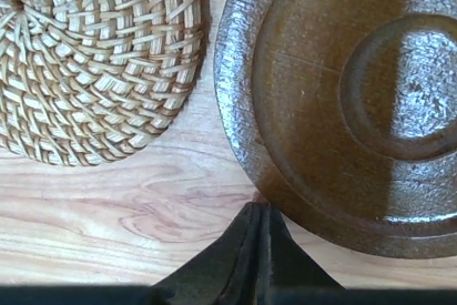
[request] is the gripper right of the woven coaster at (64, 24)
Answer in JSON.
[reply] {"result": true}
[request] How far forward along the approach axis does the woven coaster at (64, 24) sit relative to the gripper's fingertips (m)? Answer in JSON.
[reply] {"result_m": 0.031}
